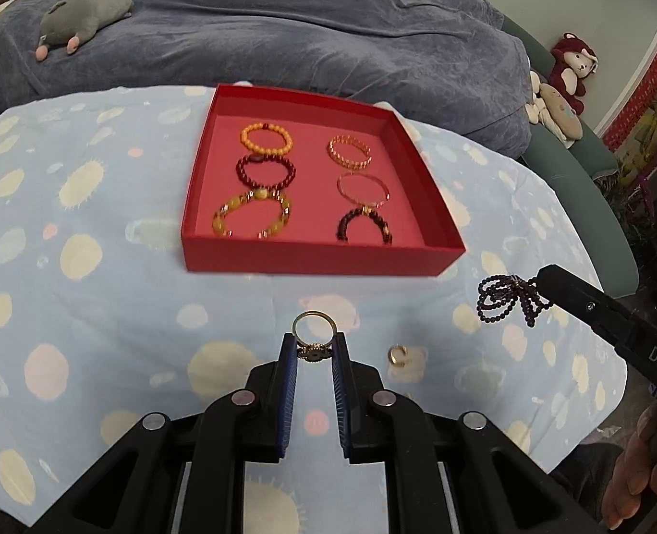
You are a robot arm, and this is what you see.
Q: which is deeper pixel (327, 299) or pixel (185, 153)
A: pixel (185, 153)
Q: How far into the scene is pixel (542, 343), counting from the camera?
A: 294mm
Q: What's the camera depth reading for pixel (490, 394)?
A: 237mm
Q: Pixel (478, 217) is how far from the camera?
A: 378mm
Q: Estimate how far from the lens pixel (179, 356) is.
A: 180mm
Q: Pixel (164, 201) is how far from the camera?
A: 240mm
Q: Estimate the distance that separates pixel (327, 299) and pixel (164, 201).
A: 174mm
